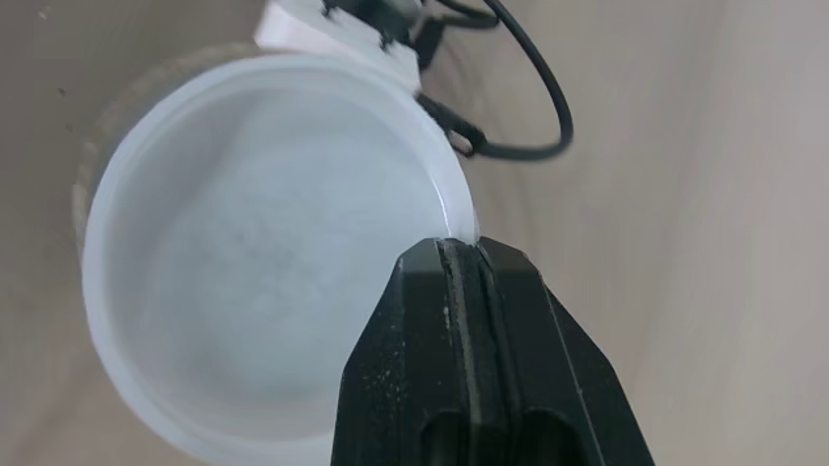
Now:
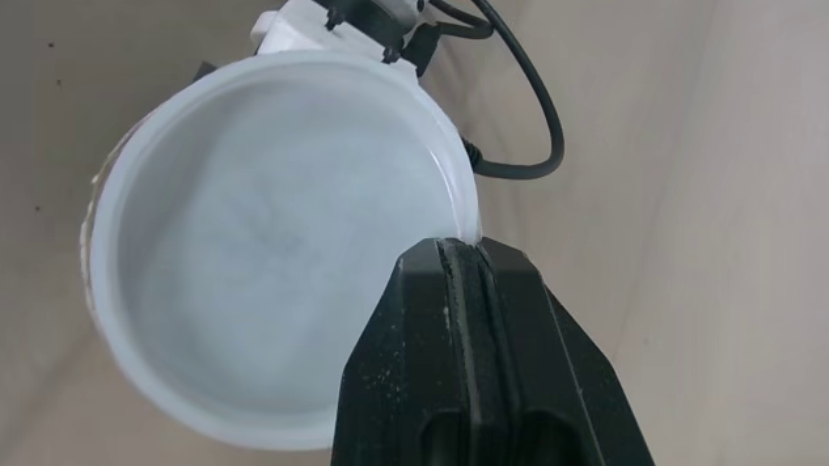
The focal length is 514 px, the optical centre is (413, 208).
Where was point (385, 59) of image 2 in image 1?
[384, 45]
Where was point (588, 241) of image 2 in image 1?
[601, 246]
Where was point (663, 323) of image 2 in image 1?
[682, 333]
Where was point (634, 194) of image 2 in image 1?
[647, 198]
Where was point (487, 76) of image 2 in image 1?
[493, 77]
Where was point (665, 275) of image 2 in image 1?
[683, 283]
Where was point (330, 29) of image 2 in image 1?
[326, 15]
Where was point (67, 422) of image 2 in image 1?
[49, 433]
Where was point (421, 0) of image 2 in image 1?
out of view
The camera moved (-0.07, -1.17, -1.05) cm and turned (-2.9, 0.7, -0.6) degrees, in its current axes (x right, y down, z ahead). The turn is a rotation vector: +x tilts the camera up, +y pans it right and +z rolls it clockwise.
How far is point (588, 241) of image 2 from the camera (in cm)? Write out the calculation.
Same point in image 1: (601, 246)
Lens distortion: small
Corrected for the turn = (601, 246) rotated by (2.9, -0.7, 0.6) degrees = (593, 222)
Disparity in y = 222 − 241 = -19 px
Pixels from centre = 222 − 208 = 14 px
Depth = (focal length × move down − pixels from centre × move ahead) ÷ disparity = (514 × (-1.17) − 14 × (-1.05)) ÷ (-19) = (-601.38 − (-14.7)) ÷ (-19) = -586.68 ÷ (-19) = 30.9 cm
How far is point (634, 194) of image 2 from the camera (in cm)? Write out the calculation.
Same point in image 1: (647, 198)
Lens distortion: small
Corrected for the turn = (647, 198) rotated by (2.9, -0.7, 0.6) degrees = (640, 174)
Disparity in y = 174 − 194 = -20 px
Pixels from centre = 174 − 208 = -34 px
Depth = (focal length × move down − pixels from centre × move ahead) ÷ disparity = (514 × (-1.17) − (-34) × (-1.05)) ÷ (-20) = (-601.38 − 35.7) ÷ (-20) = -637.08 ÷ (-20) = 31.9 cm
